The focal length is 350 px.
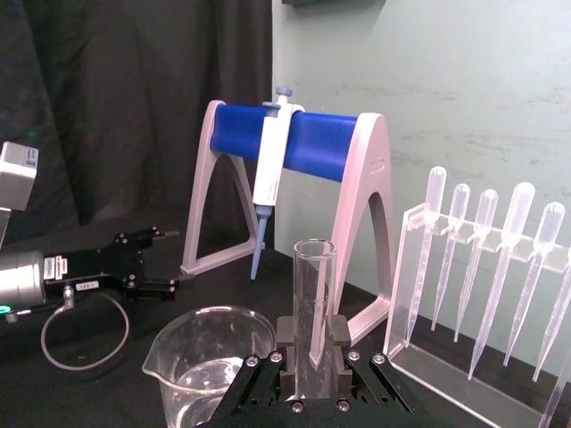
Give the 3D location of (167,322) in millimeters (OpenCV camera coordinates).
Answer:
(-158, 145, 471)

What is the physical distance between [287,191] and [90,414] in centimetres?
75.7

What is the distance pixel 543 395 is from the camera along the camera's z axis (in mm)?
375

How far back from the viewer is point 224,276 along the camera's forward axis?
0.585 m

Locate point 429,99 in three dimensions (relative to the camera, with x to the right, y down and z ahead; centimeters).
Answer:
(28.2, -22.5, 68.0)

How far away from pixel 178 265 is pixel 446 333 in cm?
42.9

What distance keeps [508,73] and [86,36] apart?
77.1 centimetres

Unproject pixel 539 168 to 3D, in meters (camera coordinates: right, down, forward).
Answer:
(0.433, -0.078, 0.593)

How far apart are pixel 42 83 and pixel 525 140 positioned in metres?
0.868

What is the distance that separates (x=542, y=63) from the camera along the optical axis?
550 millimetres

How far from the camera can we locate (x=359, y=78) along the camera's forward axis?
765 millimetres

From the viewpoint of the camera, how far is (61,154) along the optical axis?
0.699m

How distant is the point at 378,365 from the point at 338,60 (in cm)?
77.1

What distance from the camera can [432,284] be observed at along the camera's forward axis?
0.796m

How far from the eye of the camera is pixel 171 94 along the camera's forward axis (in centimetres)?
80.5

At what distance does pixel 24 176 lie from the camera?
0.274 m

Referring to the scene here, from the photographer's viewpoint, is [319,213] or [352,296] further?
[319,213]

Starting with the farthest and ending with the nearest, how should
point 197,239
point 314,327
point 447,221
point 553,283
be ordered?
point 553,283
point 197,239
point 447,221
point 314,327

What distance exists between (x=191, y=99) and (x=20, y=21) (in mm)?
335

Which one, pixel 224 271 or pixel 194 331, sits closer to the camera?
pixel 194 331

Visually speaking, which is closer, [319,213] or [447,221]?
[447,221]

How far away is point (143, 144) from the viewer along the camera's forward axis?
0.808 meters

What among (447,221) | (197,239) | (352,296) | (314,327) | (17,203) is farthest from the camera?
(197,239)
